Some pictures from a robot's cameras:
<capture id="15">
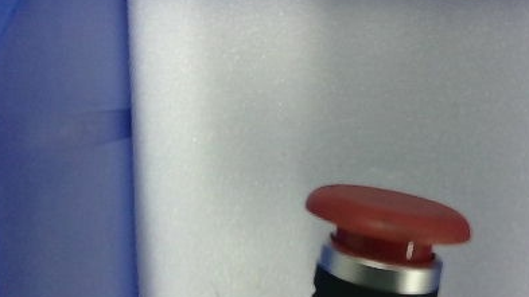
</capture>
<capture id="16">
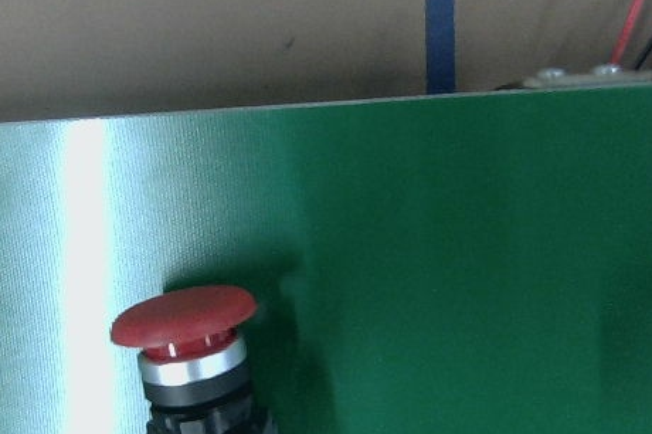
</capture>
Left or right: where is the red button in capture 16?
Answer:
Left
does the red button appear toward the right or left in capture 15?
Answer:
Right
